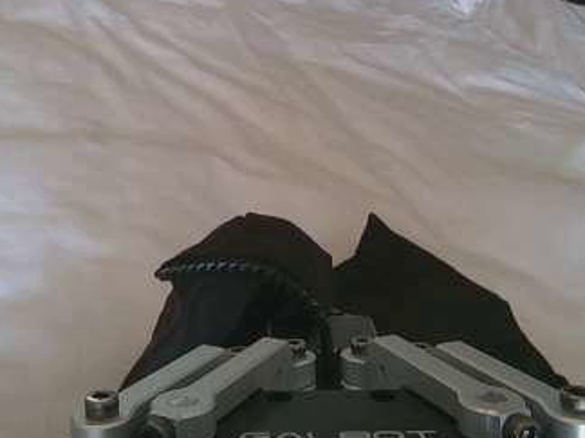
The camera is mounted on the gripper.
The distance from the camera to the surface at (284, 128) is 80 cm.
The distance from the camera to the surface at (511, 58) is 130 cm.
The distance from the camera to the surface at (492, 62) is 125 cm.
The distance from the camera to the surface at (378, 289) is 53 cm.
The distance from the camera to the surface at (242, 177) is 67 cm.
The distance from the camera to the surface at (497, 420) is 14 cm.
Measured from the camera, the surface at (506, 408) is 14 cm away.
